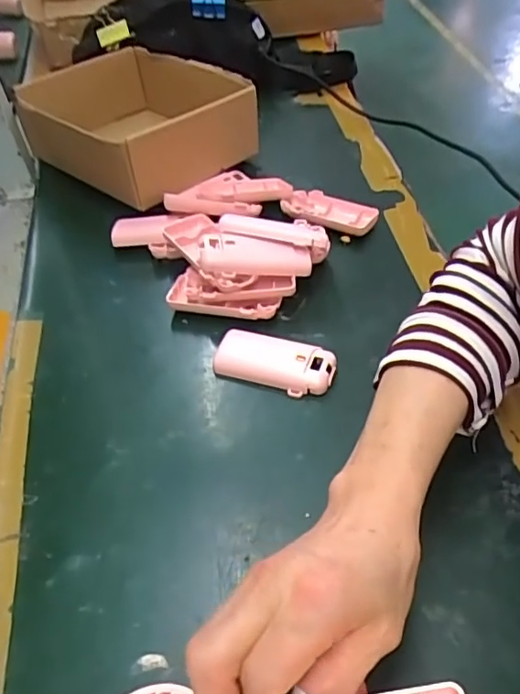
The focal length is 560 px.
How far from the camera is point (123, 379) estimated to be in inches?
17.86

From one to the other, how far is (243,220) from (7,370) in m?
0.23

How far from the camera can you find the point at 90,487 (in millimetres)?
381

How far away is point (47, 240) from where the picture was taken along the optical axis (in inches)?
23.41

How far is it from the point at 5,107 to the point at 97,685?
0.57 m

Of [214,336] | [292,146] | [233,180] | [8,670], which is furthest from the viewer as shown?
[292,146]

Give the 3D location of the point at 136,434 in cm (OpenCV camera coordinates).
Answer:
(-8.9, 6.5, 41.0)

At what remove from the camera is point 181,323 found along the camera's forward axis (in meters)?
0.50

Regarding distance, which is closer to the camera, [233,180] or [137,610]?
[137,610]

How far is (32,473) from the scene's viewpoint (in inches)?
15.51

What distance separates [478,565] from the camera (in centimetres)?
32.5

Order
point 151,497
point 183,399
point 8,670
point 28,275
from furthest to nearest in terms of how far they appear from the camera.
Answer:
point 28,275
point 183,399
point 151,497
point 8,670

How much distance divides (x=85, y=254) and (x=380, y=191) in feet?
1.05

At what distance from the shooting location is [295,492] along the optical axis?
1.222 feet

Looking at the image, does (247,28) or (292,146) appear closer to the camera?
(292,146)

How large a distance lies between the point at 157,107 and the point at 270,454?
58.0 cm

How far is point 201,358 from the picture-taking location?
46.4cm

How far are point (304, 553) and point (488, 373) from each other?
170 millimetres

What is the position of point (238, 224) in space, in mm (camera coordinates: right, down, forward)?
(-17, -102, 496)

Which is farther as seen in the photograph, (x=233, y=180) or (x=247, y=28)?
(x=247, y=28)

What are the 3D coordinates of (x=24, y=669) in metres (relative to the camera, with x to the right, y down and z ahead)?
(-0.131, 0.179, 0.299)

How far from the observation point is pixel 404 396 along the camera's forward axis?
299 mm

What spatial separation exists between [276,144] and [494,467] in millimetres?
493
